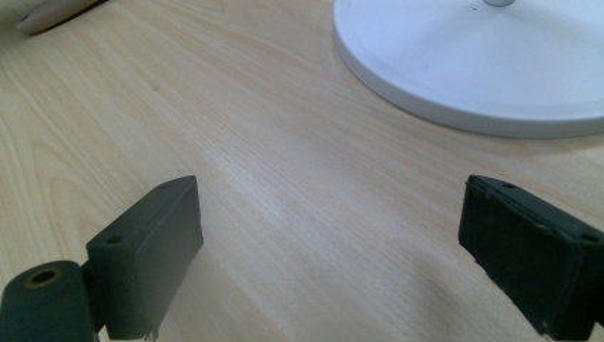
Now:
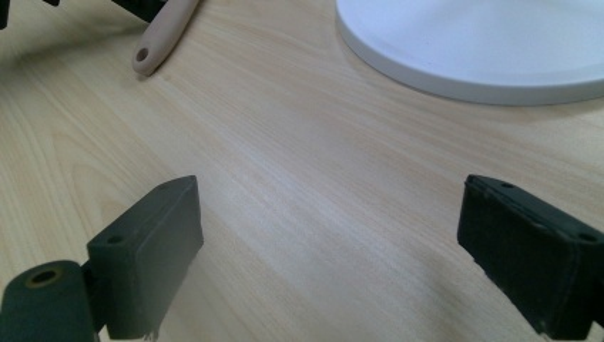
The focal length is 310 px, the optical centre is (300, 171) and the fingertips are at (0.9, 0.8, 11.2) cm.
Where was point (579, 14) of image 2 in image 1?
[580, 47]
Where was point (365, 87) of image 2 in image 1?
[360, 109]
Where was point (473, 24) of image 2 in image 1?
[473, 50]
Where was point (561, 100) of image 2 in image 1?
[561, 135]
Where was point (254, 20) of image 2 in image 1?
[248, 29]
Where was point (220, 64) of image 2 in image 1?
[210, 76]
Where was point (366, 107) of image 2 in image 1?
[361, 131]
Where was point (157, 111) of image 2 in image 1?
[143, 124]
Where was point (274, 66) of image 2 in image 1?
[267, 81]
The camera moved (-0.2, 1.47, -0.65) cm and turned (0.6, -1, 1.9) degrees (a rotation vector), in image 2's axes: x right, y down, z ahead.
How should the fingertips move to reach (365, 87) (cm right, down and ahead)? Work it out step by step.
Same point in image 1: (360, 109)
Lens distortion: small
With the camera's turn undone = (360, 109) rotated by (-0.6, 1, -1.9) degrees = (363, 110)
Disparity in y = 110 - 87 = 23 px
Pixels from centre = 110 - 171 = -61 px
Depth = (focal length · move down - pixels from centre · move ahead) / disparity = (310 · 1.47 - (-61) · (-0.65)) / 23 = (455.7 - 39.65) / 23 = 416.05 / 23 = 18.1 cm
Right of the camera = (x - centre x) · depth / focal length = (365 - 300) · 18.1 / 310 = 3.8 cm
Down from the camera = (y - centre y) · depth / focal length = (87 - 171) · 18.1 / 310 = -4.9 cm
Offset = (right, down, depth) - fingertips = (3.8, -4.9, 18.1) - (0.9, 0.8, 11.2) = (2.9, -5.7, 6.9) cm
If I closed now, would that point be between the fingertips? no
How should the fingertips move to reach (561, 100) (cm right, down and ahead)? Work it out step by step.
Same point in image 1: (561, 135)
Lens distortion: small
With the camera's turn undone = (561, 135) rotated by (-0.6, 1, -1.9) degrees = (569, 129)
Disparity in y = 129 - 100 = 29 px
Pixels from centre = 129 - 171 = -42 px
Depth = (focal length · move down - pixels from centre · move ahead) / disparity = (310 · 1.47 - (-42) · (-0.65)) / 29 = (455.7 - 27.3) / 29 = 428.4 / 29 = 14.8 cm
Right of the camera = (x - centre x) · depth / focal length = (561 - 300) · 14.8 / 310 = 12.5 cm
Down from the camera = (y - centre y) · depth / focal length = (100 - 171) · 14.8 / 310 = -3.4 cm
Offset = (right, down, depth) - fingertips = (12.5, -3.4, 14.8) - (0.9, 0.8, 11.2) = (11.6, -4.2, 3.6) cm
If I closed now, would that point be between the fingertips? no
